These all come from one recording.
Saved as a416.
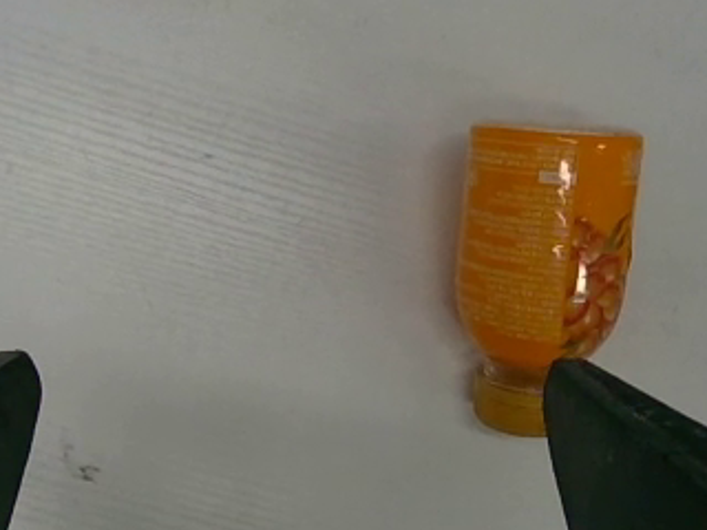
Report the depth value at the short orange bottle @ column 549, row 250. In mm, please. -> Roughly 298 millimetres
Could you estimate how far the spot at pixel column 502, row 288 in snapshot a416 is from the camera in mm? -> Roughly 307 millimetres
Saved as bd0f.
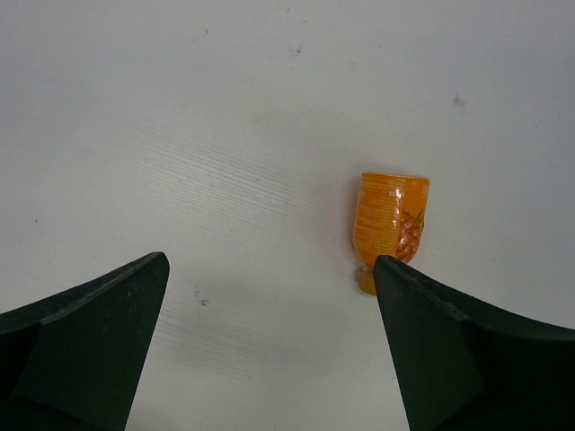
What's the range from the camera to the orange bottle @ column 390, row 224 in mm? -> Roughly 306 millimetres
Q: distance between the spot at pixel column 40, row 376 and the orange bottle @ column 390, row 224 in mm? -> Roughly 276 millimetres
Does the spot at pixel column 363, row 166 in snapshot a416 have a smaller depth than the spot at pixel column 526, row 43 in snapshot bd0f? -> Yes
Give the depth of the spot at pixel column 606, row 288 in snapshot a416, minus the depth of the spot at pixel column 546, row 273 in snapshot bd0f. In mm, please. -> -103 millimetres
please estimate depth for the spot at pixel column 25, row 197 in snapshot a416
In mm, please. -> Roughly 317 millimetres
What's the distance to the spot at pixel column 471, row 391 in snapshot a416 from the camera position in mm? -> Roughly 354 millimetres
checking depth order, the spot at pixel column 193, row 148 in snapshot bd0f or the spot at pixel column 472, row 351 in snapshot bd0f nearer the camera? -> The spot at pixel column 472, row 351 in snapshot bd0f
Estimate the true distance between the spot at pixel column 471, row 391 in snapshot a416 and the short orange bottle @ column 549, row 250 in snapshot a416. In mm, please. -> Roughly 82 millimetres
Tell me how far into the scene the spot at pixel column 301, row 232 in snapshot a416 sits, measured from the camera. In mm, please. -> Roughly 340 millimetres
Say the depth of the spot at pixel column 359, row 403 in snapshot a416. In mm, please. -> Roughly 344 millimetres
